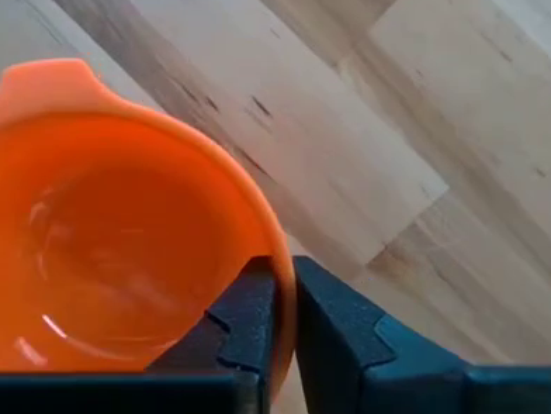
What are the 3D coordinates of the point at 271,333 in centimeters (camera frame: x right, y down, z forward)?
(-0.1, 2.1, 7.8)

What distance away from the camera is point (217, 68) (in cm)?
13.9

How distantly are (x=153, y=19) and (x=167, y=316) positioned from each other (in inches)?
3.57

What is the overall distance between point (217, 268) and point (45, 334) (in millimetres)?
50

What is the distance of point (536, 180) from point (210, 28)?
10.6 cm

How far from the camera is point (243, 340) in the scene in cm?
6.6

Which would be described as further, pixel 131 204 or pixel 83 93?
pixel 131 204

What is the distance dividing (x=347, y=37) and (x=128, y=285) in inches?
3.83

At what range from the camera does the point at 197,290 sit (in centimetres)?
13.4

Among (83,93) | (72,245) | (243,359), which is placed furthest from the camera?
(72,245)

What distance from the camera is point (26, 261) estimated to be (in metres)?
0.119

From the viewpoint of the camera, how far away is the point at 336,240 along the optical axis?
144 mm

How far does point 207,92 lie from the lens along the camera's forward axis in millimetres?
140

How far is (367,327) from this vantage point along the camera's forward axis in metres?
0.072

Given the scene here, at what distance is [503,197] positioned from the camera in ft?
0.456

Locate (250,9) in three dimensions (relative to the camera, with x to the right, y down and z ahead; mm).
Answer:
(-8, -59, 136)

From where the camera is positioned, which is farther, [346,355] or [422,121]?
[422,121]

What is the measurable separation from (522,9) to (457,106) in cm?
3.1

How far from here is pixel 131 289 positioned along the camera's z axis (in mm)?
132

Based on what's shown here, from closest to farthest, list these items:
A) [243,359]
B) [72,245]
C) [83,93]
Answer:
[243,359] < [83,93] < [72,245]

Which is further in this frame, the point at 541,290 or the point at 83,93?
the point at 541,290

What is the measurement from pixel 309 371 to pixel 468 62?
0.099 metres

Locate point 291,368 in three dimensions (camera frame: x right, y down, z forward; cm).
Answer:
(0.5, 5.2, 15.0)
